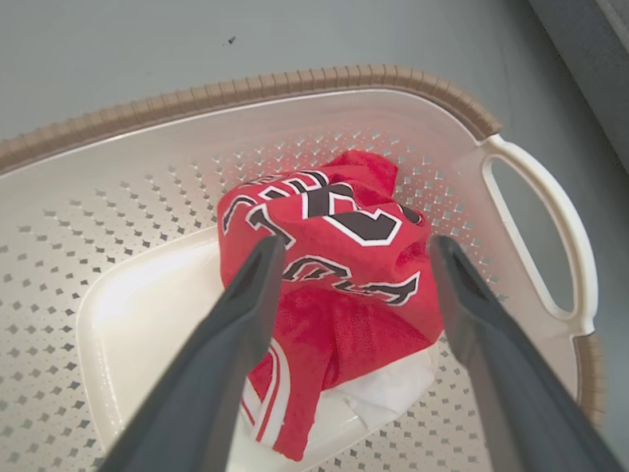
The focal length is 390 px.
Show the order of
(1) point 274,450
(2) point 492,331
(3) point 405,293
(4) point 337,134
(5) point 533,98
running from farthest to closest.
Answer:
1. (5) point 533,98
2. (1) point 274,450
3. (4) point 337,134
4. (3) point 405,293
5. (2) point 492,331

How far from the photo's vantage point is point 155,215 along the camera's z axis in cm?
26.5

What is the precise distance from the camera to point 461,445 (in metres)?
0.213

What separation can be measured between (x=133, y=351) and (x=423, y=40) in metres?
0.399

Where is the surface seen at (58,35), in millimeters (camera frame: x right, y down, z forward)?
(-225, -177, 362)

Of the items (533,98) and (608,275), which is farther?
(533,98)

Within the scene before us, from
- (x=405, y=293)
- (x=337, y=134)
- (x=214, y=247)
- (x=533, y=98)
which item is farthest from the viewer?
(x=533, y=98)

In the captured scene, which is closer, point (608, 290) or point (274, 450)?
point (274, 450)

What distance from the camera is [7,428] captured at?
20.6cm

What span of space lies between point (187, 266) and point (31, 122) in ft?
0.590

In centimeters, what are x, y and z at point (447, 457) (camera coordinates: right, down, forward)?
(7.4, 12.4, 21.0)

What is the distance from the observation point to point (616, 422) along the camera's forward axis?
32.3 cm

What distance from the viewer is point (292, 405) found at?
263mm

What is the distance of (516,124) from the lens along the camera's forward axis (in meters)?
0.390

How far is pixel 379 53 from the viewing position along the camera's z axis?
393 mm

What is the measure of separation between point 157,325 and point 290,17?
0.313m

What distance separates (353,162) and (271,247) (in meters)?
0.170

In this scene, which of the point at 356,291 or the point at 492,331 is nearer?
the point at 492,331

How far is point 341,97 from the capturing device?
0.214m

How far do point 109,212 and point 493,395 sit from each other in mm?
235

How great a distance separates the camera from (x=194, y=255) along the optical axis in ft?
1.026

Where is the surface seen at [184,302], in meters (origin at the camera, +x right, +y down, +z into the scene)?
(-0.094, 0.049, 0.307)
